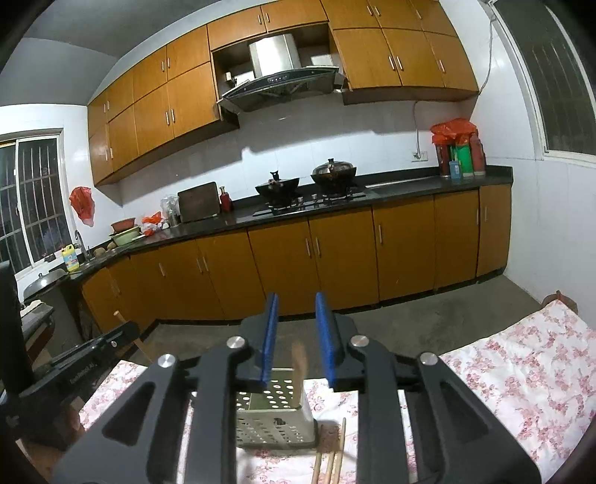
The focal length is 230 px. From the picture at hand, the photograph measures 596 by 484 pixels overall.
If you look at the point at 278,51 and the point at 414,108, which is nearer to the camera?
the point at 278,51

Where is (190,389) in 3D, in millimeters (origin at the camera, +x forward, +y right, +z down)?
(63, -38, 52)

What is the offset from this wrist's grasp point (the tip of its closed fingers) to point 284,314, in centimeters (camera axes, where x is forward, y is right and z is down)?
(143.0, -8.7, 46.7)

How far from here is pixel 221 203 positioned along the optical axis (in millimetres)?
1899

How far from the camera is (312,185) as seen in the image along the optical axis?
1.786 meters

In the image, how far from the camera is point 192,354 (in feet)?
4.518

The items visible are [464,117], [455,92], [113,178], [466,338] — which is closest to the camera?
[466,338]

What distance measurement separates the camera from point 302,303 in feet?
4.973

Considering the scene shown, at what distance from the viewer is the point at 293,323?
1.563 metres

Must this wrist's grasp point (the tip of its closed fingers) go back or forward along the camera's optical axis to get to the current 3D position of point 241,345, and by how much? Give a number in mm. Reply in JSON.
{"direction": "back", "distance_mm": 55}

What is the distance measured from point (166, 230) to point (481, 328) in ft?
8.339

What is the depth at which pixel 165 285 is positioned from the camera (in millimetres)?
1595

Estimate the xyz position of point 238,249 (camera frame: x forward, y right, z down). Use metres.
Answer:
(1.429, -0.372, 0.043)

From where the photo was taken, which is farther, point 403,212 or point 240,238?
point 240,238

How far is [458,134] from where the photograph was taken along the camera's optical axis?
1.313 metres

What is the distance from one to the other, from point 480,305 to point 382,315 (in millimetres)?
729

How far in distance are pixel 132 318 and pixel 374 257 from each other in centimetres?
192.8

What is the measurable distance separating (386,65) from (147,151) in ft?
6.347

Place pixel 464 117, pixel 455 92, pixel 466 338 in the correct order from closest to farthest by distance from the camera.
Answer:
pixel 466 338 < pixel 455 92 < pixel 464 117

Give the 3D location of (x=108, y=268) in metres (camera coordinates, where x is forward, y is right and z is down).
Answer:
(1.327, -1.461, 0.200)

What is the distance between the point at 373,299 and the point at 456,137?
55.58 inches

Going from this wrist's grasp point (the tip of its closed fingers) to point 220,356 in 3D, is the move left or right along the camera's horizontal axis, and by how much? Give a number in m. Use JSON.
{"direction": "left", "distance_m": 0.027}

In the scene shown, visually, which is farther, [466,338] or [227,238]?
[227,238]

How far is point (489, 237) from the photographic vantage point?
1.213m

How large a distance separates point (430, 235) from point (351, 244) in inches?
20.76

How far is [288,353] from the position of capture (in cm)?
128.1

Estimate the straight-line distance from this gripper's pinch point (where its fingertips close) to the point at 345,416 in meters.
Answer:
0.293
